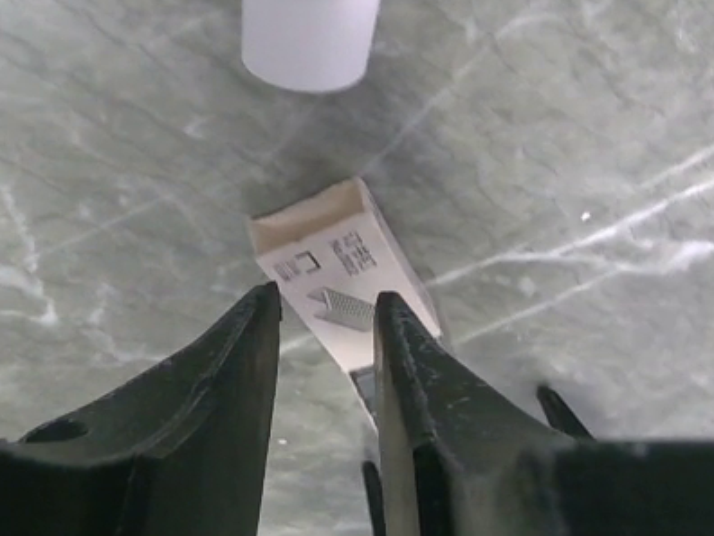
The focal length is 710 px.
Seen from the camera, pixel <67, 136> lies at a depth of 0.16 m.
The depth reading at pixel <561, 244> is 0.21 m.
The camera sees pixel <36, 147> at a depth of 0.16 m.
